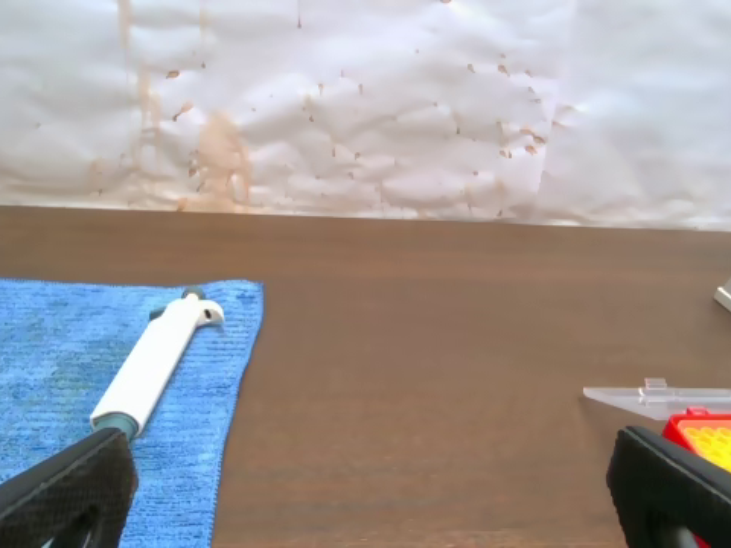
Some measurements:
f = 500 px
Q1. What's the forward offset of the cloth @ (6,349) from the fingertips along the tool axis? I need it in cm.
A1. 21.1 cm forward.

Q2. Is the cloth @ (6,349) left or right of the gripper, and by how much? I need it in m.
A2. From here, 0.275 m left.

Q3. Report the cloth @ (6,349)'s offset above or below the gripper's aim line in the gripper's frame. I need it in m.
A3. Go 0.136 m down.

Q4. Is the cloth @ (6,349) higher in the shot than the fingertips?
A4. Yes.

